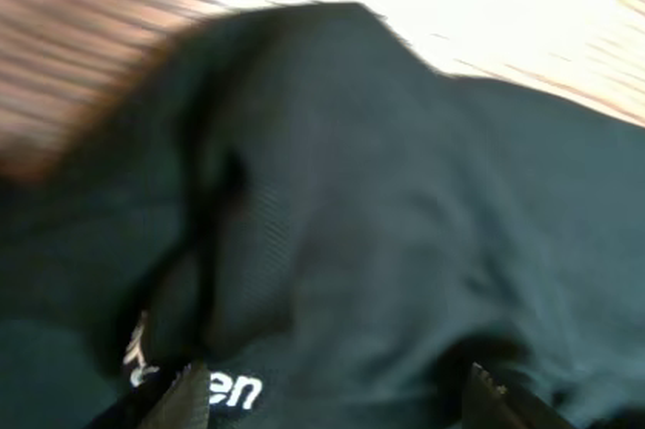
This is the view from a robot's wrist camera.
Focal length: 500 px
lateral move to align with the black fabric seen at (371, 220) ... right: 1 centimetre
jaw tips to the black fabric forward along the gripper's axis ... 6 centimetres
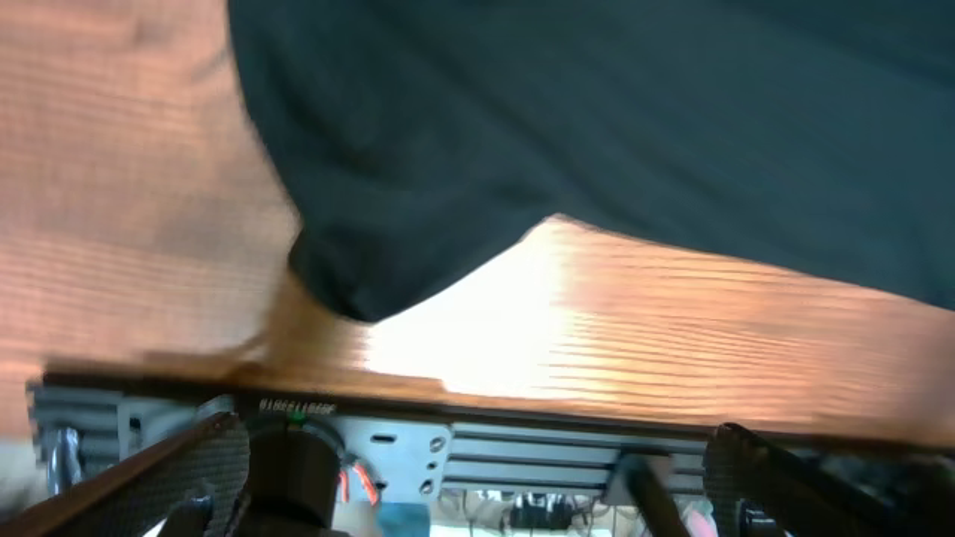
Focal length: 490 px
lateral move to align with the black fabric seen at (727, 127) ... right: 15 centimetres
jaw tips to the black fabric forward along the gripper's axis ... 23 centimetres
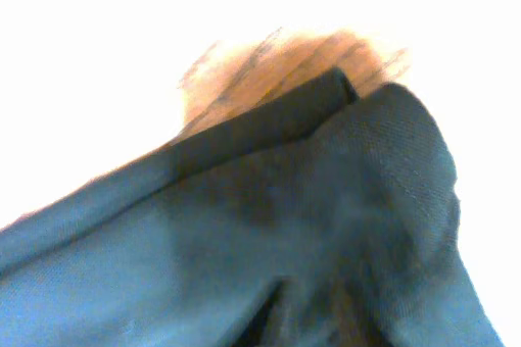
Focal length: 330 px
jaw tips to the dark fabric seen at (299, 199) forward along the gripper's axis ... 3 centimetres
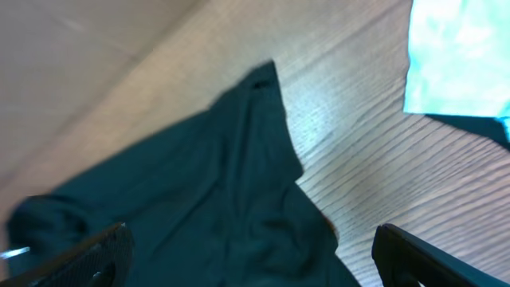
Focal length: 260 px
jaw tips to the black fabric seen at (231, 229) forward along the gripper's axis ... 20 centimetres
